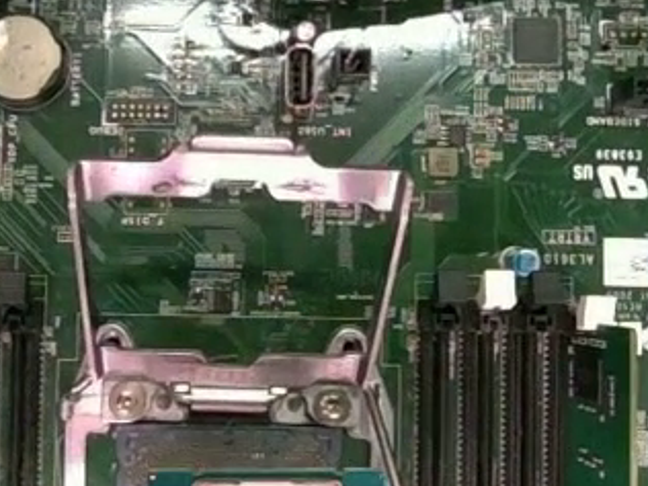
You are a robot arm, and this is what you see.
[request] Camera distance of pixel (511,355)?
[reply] 19.3 cm.
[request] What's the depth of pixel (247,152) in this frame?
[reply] 13.9 cm.
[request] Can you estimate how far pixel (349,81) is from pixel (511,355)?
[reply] 7.4 cm.
